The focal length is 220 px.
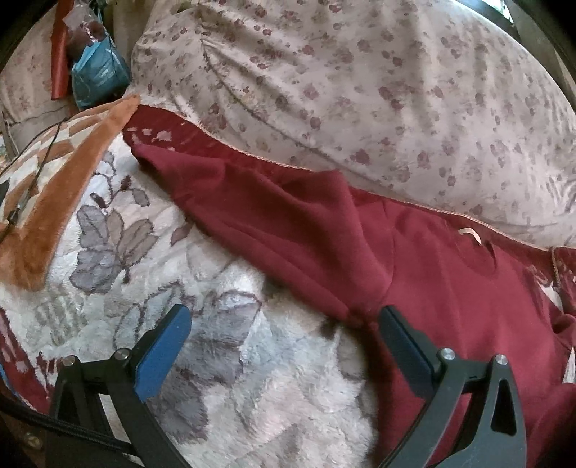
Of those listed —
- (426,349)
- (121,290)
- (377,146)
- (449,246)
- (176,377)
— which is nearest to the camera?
(426,349)

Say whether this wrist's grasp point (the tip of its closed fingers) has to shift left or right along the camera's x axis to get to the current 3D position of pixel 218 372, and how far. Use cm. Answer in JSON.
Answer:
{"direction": "left", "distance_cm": 4.2}

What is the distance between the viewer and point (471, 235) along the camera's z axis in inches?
9.78

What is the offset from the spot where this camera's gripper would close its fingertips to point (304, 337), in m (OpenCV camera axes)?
(0.014, 0.034, 0.017)

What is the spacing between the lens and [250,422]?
0.102 metres

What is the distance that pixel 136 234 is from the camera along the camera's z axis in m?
0.226

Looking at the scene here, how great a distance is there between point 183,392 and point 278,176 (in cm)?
30.7

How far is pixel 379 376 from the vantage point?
0.394 feet

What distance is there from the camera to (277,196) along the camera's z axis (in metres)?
0.214

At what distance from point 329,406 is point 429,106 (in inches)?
17.30

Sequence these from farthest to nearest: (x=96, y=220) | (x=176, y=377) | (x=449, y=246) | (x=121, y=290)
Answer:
1. (x=449, y=246)
2. (x=96, y=220)
3. (x=121, y=290)
4. (x=176, y=377)

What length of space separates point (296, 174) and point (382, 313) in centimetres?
27.9

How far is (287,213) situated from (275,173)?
16.9cm

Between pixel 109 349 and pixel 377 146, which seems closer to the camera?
pixel 109 349

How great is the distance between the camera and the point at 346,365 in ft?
0.427

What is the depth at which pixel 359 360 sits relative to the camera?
0.433 ft

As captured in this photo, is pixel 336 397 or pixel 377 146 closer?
pixel 336 397

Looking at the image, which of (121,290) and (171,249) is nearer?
(121,290)

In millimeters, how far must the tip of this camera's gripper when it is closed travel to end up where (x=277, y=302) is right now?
39

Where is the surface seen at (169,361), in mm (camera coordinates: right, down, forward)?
(-51, 53, 78)

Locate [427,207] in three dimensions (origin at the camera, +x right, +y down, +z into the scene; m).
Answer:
(0.257, -0.062, 0.336)

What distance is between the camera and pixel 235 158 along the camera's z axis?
35.1 cm

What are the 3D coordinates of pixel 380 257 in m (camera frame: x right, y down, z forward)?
(0.085, 0.015, 0.184)

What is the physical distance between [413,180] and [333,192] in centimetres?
22.3

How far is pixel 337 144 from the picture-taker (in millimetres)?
333

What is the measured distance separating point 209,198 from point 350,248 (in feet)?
0.622

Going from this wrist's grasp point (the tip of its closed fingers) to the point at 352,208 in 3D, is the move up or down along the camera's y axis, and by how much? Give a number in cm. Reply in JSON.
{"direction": "up", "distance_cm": 6.3}
